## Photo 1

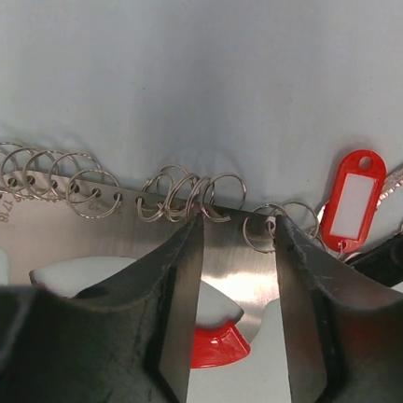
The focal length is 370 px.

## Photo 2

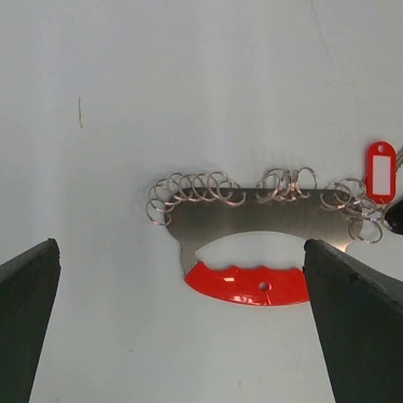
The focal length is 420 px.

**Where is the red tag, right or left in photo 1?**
right

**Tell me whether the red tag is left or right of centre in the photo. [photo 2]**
right

